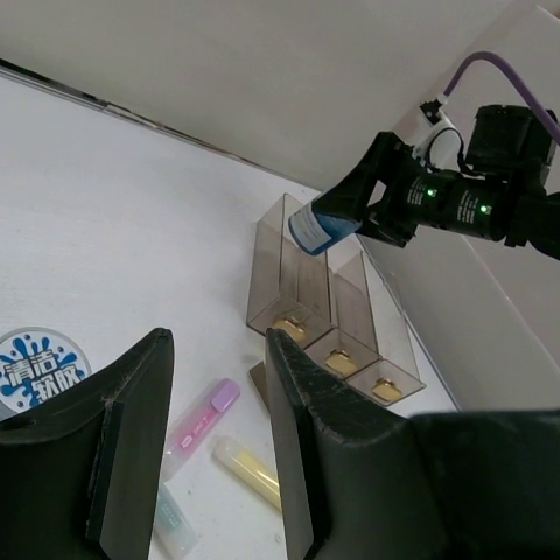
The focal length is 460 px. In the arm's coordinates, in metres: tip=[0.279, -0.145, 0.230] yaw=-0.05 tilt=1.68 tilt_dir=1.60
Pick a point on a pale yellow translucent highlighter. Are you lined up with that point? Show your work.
Pale yellow translucent highlighter: at (231, 454)
Spot straight below the gripper: (15, 528)
Gap right in the picture ≈ 0.156 m
Gap up in the picture ≈ 0.091 m
Picture right, in the arm's axes = (cos(yaw), sin(yaw)) = (cos(-0.05), sin(-0.05)) = (0.999, -0.050)
Picture up, in the arm's axes = (-sin(yaw), cos(yaw)) = (0.050, 0.999)
Move = gap right × picture right + gap up × picture up = 0.156 × (0.999, -0.050) + 0.091 × (0.050, 0.999) = (0.160, 0.083) m
Target = tip + move = (0.279, -0.145) + (0.160, 0.083) = (0.439, -0.062) m
Length of the move = √(0.160² + 0.083²) = 0.180 m
Lined up (within 0.02 m)? 0.180 ≥ 0.02, so no
